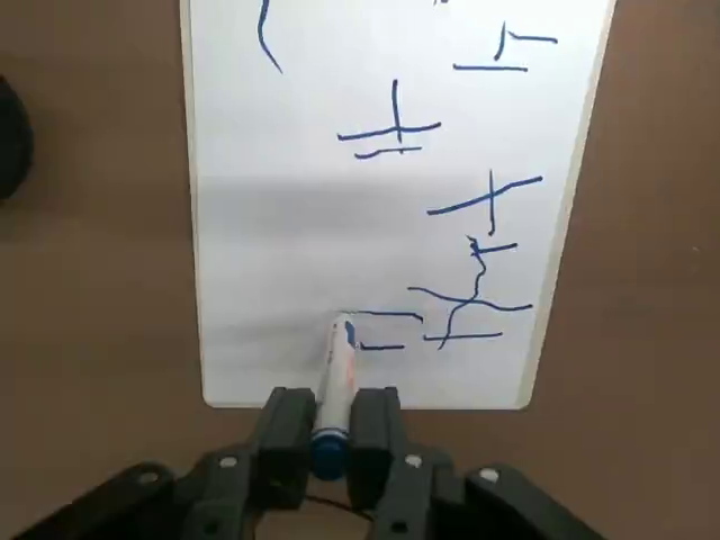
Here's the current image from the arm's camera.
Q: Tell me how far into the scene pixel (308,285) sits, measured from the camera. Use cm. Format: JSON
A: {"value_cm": 26.3}
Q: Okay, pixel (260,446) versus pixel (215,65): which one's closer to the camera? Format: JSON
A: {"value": "pixel (260,446)"}
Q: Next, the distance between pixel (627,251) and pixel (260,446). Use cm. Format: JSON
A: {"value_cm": 25.8}
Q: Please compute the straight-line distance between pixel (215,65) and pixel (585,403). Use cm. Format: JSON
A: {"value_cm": 31.9}
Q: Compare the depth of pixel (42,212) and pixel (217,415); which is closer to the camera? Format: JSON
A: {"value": "pixel (42,212)"}
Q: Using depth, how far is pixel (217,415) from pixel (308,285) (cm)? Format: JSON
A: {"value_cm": 11.2}
